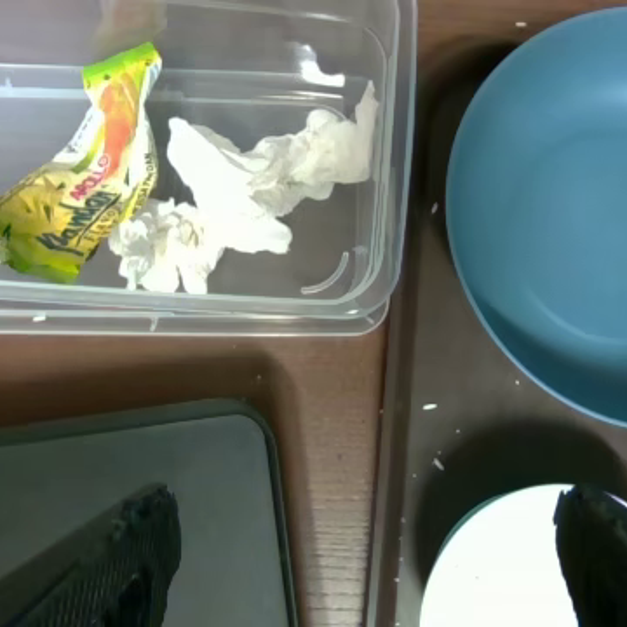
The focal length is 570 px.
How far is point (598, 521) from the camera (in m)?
0.084
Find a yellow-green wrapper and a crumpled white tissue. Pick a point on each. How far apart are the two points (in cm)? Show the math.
Yellow-green wrapper: at (75, 182), depth ≈ 25.9 cm
Crumpled white tissue: at (242, 194), depth ≈ 25.7 cm
Gap in the image plane ≈ 7.8 cm
Depth gap = 25.9 − 25.7 = 0.2 cm
Total distance = √(gap in the image plane² + depth gap²) = √(7.8² + 0.2²) = 7.8 cm
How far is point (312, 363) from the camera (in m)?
0.294
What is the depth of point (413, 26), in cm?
20.4
